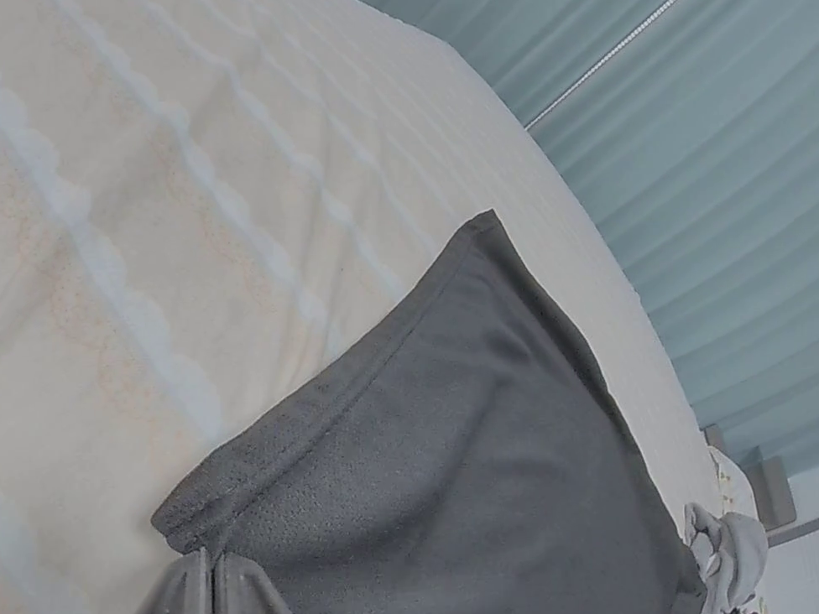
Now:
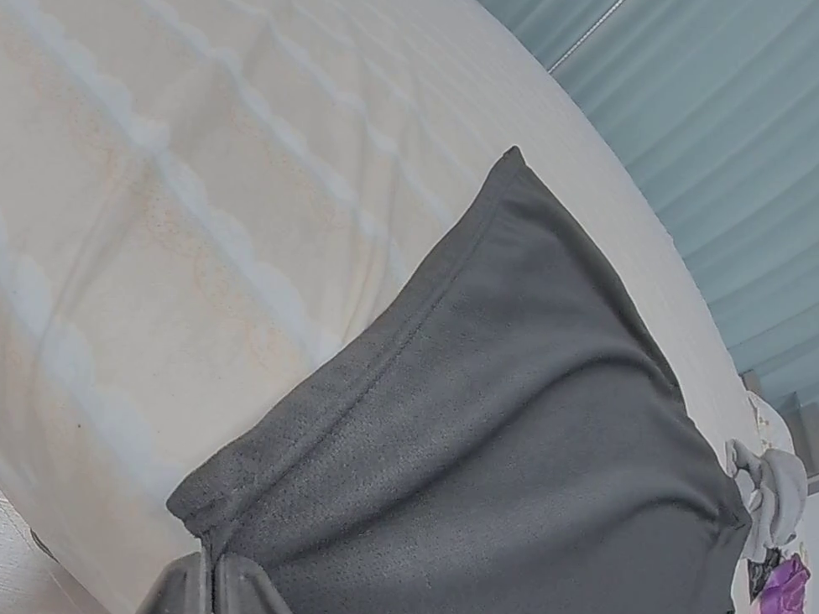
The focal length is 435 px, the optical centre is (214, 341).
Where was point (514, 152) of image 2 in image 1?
[487, 215]
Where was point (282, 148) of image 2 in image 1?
[220, 218]
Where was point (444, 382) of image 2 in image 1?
[371, 487]
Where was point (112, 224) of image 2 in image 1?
[14, 307]
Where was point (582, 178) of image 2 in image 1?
[550, 240]
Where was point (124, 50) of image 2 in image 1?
[61, 102]
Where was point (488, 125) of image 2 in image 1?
[455, 187]
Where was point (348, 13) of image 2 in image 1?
[320, 65]
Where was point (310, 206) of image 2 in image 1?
[243, 286]
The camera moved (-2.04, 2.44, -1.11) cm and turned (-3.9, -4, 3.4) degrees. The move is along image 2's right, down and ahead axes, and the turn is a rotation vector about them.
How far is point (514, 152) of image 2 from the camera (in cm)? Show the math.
Same point in image 1: (487, 215)
Lens distortion: too large to triangulate
Estimated depth ≈ 32.1 cm
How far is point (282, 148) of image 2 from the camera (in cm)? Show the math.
Same point in image 1: (220, 218)
Lens distortion: too large to triangulate
Estimated depth ≈ 19.7 cm
